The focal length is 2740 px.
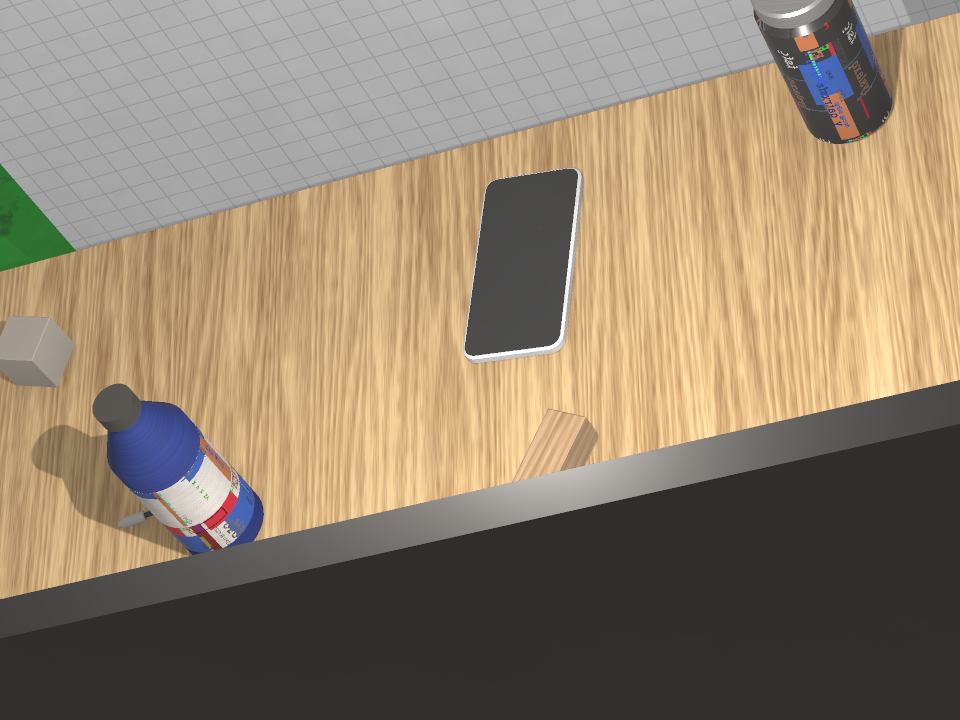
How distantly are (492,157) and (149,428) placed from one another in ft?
1.21

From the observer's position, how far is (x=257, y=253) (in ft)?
6.82

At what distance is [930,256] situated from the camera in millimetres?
1836

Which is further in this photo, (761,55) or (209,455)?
(761,55)

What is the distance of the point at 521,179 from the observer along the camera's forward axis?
2.00m

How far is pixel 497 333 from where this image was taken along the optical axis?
1934mm

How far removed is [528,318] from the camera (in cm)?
193.1

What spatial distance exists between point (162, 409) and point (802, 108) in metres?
0.49

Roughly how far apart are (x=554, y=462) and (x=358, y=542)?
70.1 centimetres

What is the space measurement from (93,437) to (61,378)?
7.1cm

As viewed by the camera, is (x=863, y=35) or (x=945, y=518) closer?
(x=945, y=518)

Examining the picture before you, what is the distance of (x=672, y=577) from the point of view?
3.759ft

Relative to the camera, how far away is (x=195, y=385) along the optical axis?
6.662ft

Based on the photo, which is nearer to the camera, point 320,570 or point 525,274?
point 320,570

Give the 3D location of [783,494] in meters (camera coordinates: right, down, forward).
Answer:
(0.121, 0.054, 1.094)

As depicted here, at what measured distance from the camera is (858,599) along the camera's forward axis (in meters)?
1.16

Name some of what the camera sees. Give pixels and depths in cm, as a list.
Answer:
- cube (34,351): 205.9 cm
- plug (134,519): 197.3 cm

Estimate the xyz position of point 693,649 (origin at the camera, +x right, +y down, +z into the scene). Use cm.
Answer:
(9.3, 12.6, 119.6)
